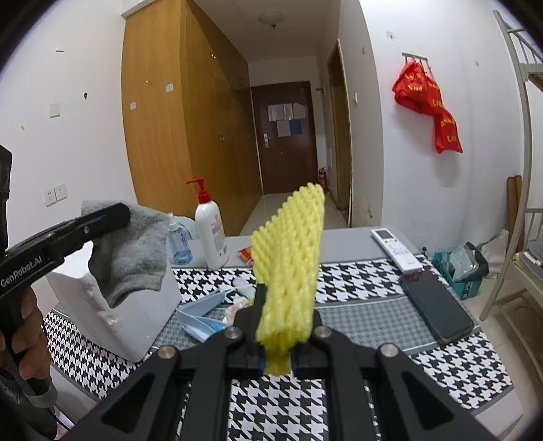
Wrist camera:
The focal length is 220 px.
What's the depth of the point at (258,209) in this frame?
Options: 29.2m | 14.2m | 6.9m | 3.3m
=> 3.3m
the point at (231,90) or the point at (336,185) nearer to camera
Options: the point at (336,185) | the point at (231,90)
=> the point at (231,90)
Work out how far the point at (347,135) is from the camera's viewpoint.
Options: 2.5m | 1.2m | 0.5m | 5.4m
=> 2.5m
